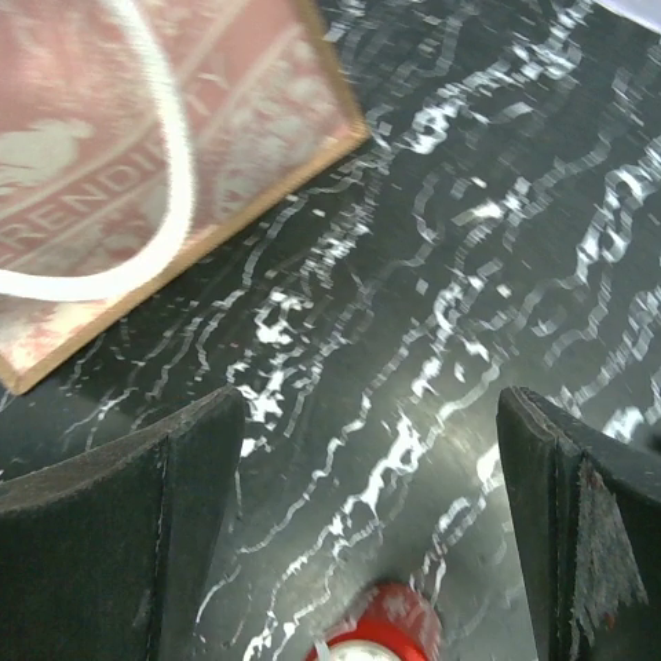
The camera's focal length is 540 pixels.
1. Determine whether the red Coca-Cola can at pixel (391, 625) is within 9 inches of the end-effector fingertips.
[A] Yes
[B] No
[A]
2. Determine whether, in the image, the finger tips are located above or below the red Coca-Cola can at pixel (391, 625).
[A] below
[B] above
[B]
